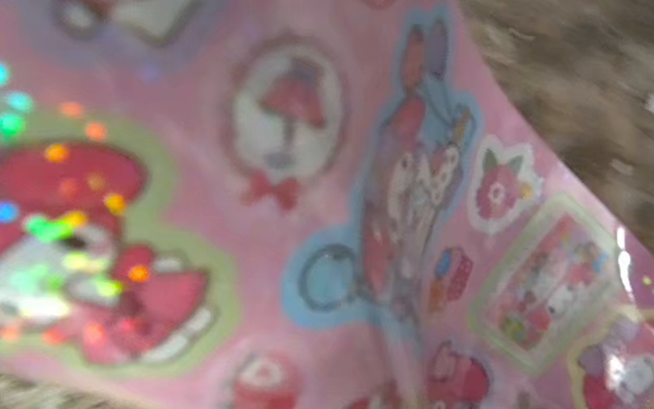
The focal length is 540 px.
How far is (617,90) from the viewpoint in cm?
17.9

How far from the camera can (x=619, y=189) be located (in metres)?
0.181

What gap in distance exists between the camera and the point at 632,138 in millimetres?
178

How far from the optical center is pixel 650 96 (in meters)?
0.174

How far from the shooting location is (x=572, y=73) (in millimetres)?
185

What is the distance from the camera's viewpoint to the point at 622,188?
18.0 cm

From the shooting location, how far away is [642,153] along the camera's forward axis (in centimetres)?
17.7
